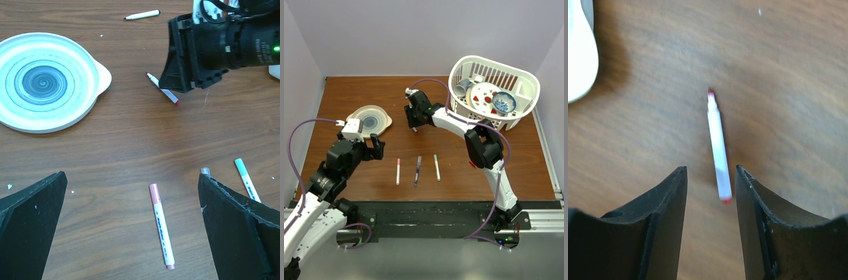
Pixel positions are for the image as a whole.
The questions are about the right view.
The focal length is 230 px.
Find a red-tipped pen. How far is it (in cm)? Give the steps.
Location: (718, 145)
Opposite edges: (710, 88), (726, 203)
Span in the image = √((726 − 710)² + (203 − 88)²) = 116 px
Physical span ≈ 9.1 cm
Depth = focal length × physical span ÷ span in the image = 230 × 9.1 ÷ 116 = 18.0 cm
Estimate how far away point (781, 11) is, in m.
0.154
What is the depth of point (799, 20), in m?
0.153
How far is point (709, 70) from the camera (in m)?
0.169
